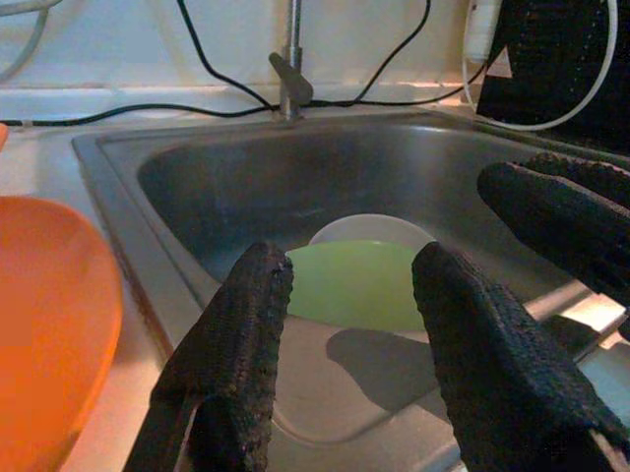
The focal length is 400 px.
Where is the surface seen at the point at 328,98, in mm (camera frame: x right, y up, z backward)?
(18, 228, -620)

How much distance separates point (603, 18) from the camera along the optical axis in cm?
46.5

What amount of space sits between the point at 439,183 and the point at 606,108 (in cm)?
22.4

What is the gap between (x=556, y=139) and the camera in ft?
1.791

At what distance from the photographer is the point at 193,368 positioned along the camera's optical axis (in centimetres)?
6.4

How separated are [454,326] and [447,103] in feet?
2.374

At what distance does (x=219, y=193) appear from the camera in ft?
1.515

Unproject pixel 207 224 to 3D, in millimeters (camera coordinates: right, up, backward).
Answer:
(-126, 21, -456)

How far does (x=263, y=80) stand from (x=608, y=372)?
20.25 inches

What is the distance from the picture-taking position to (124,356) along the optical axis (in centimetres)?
15.1

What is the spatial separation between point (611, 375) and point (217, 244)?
39.6 centimetres

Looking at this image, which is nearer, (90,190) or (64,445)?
(64,445)

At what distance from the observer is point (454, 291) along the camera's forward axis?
82 mm

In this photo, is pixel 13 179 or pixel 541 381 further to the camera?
pixel 13 179

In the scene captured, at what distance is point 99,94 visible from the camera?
0.443 metres

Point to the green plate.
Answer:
(359, 285)

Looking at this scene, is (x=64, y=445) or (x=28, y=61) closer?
(x=64, y=445)

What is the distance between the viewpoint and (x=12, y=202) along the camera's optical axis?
8.12 inches
